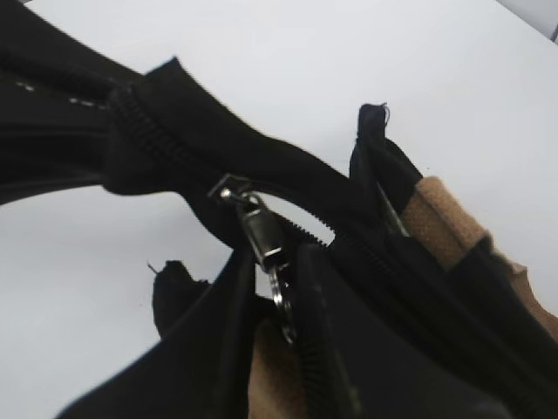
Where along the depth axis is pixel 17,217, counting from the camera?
0.366 m
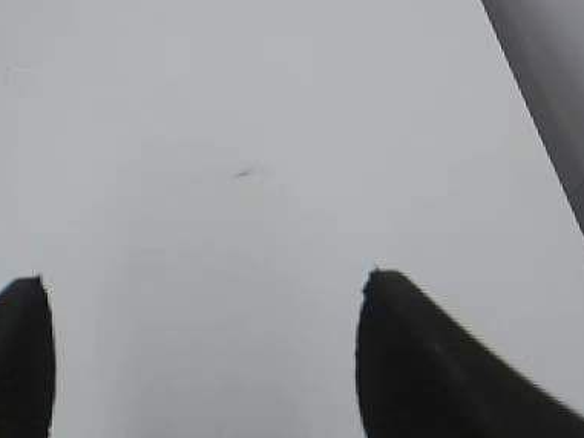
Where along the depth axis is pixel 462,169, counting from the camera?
0.395 m
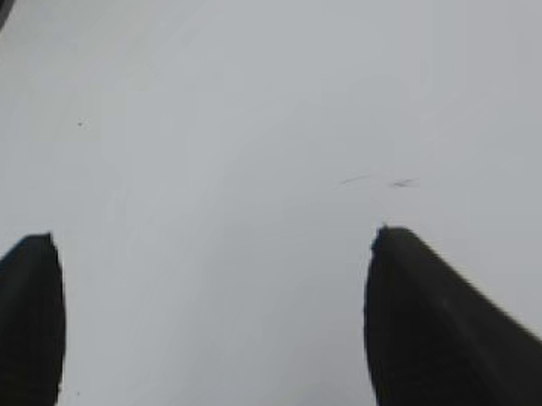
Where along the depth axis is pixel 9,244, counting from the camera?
0.337 m
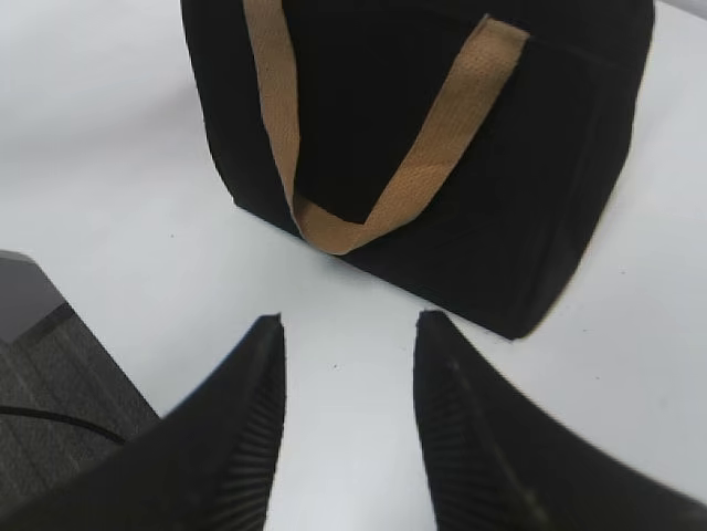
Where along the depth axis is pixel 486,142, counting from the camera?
0.258 m
